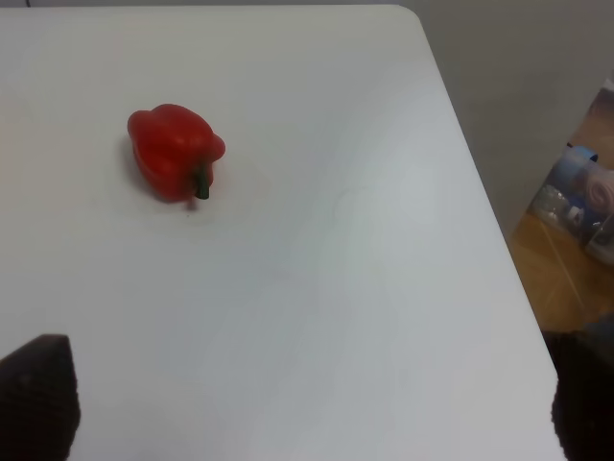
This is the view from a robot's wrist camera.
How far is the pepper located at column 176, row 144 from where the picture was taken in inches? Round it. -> 16 inches
